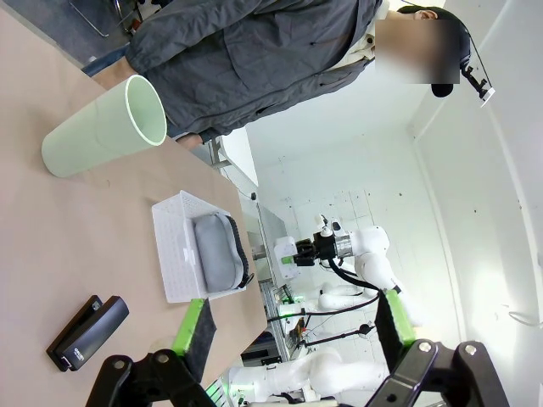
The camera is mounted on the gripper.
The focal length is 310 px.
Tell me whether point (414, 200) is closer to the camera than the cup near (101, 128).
No.

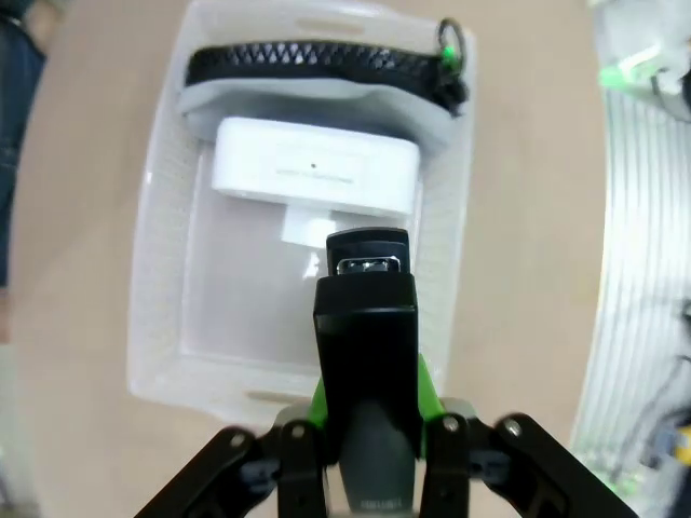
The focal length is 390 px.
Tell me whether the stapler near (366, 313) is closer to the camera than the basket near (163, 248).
Yes.

